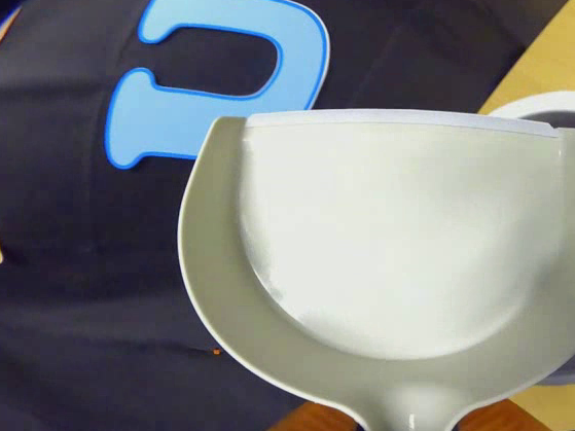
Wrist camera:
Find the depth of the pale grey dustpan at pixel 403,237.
It's 141mm away.

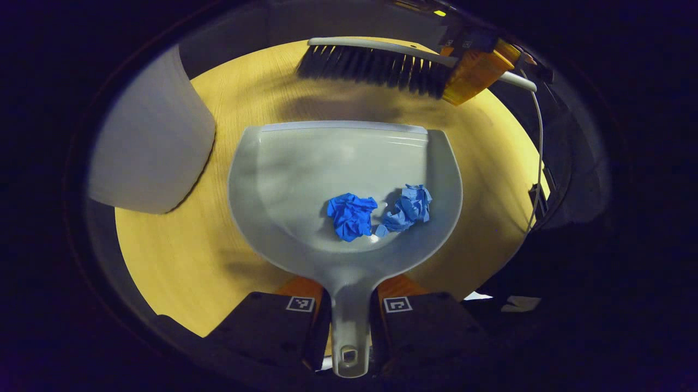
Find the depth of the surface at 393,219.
It's 142mm away.

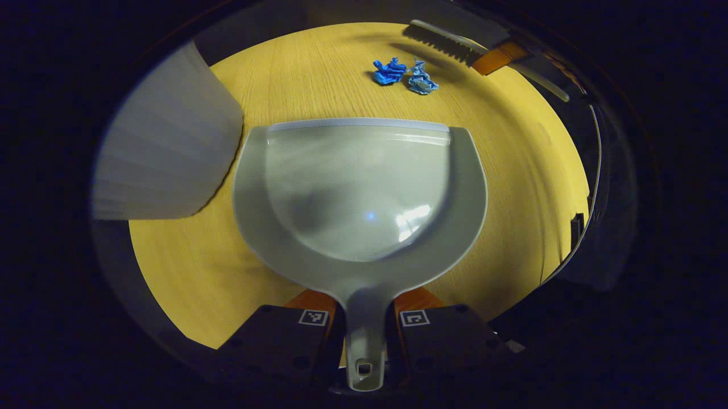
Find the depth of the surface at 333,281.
It's 114mm away.

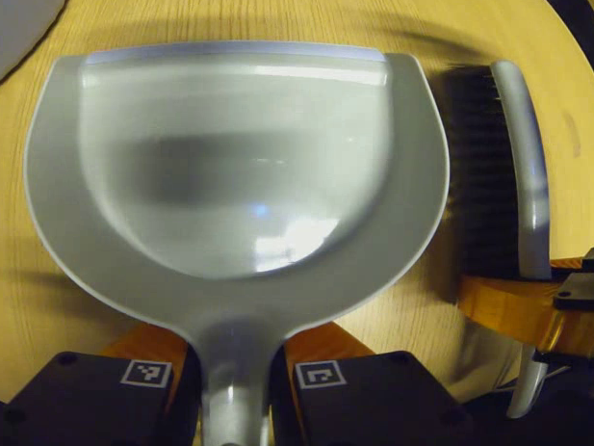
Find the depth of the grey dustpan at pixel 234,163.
It's 145mm away.

